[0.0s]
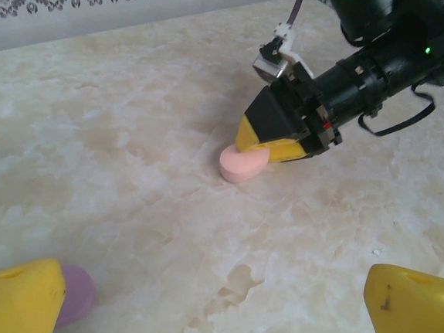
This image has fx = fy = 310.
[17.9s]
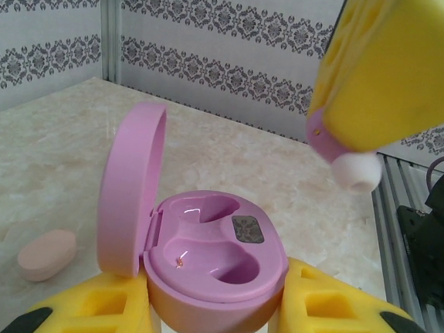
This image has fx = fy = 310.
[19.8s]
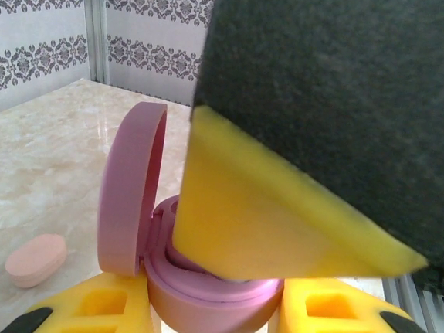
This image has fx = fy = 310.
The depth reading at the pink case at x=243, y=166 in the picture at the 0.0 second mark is 331 mm.
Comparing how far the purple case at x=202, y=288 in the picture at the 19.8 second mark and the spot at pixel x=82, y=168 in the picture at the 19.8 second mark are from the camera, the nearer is the purple case at x=202, y=288 in the picture at the 19.8 second mark.
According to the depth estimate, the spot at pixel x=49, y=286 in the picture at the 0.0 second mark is 85 mm from the camera.
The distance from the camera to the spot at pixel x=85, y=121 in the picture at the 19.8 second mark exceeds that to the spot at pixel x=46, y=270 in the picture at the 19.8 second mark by 298 mm.
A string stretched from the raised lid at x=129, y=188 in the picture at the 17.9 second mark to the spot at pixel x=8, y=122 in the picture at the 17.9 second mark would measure 614 mm.
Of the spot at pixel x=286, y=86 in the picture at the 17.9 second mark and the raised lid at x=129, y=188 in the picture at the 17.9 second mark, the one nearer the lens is the raised lid at x=129, y=188 in the picture at the 17.9 second mark.
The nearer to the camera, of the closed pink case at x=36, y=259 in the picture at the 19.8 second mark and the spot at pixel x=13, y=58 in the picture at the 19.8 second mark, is the closed pink case at x=36, y=259 in the picture at the 19.8 second mark.
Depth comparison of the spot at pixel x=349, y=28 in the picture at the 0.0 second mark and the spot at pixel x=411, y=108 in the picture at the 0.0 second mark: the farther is the spot at pixel x=411, y=108 in the picture at the 0.0 second mark.
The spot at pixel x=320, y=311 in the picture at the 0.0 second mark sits 278 mm from the camera.
